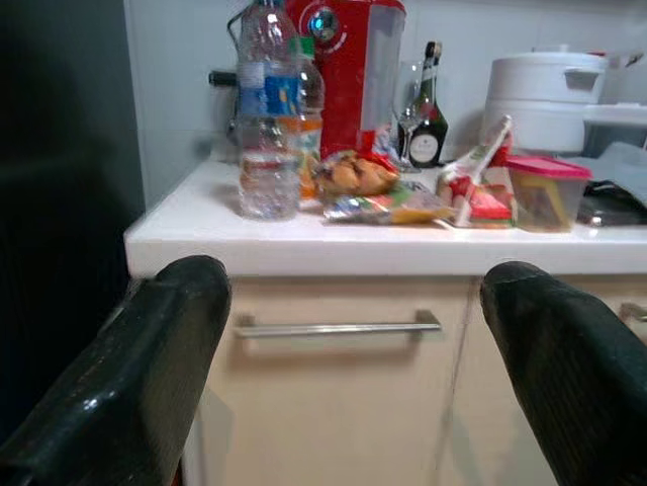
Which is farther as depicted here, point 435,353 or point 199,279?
point 435,353

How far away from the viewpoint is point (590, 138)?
73.3 centimetres

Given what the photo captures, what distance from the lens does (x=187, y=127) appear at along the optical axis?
2.770ft

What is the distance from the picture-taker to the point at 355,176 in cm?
39.8

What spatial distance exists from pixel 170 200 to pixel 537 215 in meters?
0.380

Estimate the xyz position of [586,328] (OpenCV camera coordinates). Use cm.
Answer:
(4.3, 1.3, 6.6)

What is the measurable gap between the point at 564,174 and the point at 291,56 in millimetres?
285

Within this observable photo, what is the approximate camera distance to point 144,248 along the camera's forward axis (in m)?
0.341

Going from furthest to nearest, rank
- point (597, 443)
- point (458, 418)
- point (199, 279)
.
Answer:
point (458, 418), point (199, 279), point (597, 443)

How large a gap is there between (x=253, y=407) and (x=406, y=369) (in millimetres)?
166

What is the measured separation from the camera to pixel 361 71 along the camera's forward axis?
653 mm

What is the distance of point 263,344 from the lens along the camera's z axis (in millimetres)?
400

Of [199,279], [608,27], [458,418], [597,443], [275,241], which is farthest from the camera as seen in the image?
[608,27]

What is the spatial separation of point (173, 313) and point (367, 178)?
0.344 metres

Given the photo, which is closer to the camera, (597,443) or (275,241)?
(597,443)

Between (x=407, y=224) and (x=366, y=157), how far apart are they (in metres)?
0.079

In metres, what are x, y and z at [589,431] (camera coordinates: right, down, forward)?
(0.041, 0.028, 0.063)

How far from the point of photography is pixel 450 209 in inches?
16.30

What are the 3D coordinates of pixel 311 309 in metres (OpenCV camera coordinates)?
(-0.011, 0.061, 0.394)

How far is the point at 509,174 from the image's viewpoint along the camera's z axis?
0.423 metres

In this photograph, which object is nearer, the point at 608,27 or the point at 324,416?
the point at 324,416

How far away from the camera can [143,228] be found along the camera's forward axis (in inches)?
13.93

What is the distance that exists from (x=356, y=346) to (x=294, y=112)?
236 mm
